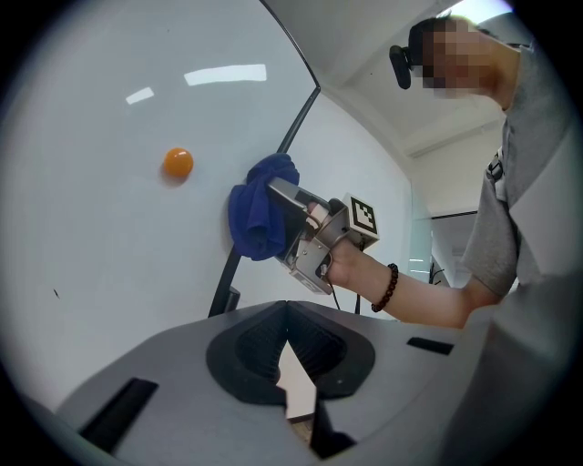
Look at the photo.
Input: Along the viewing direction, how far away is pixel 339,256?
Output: About 18.0 cm.
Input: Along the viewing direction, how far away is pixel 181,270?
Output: About 13.7 cm.
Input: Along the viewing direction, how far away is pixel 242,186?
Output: About 18.9 cm.
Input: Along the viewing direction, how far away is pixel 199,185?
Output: About 14.2 cm.
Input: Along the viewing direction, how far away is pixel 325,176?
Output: About 74.3 cm.
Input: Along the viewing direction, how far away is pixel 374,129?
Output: About 123.8 cm.
